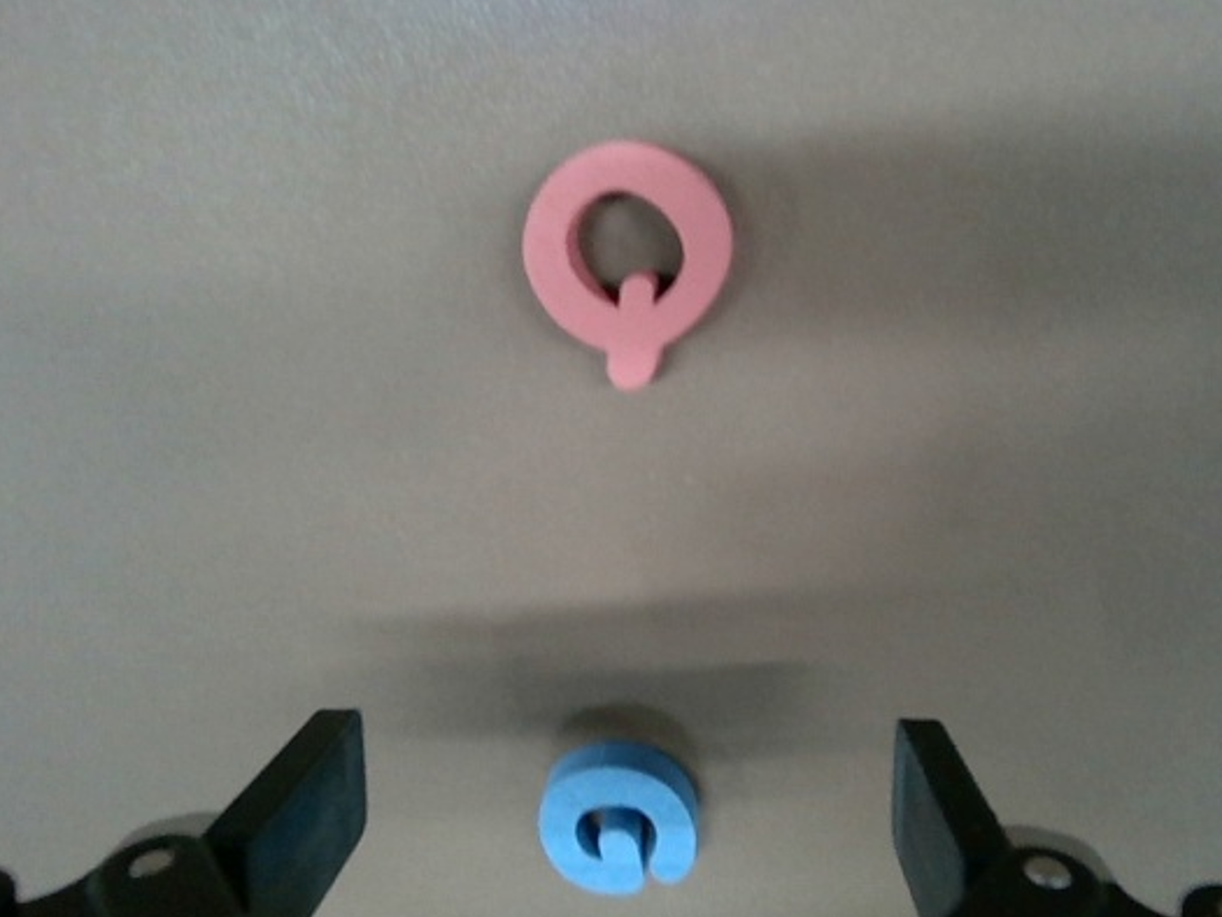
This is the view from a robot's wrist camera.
As seen in the photo, which lies farther from the camera: the pink letter at (629, 282) or the small blue letter at (620, 825)?
=> the small blue letter
Check whether the pink letter at (629, 282) measures more than 6cm from side to side.
=> no
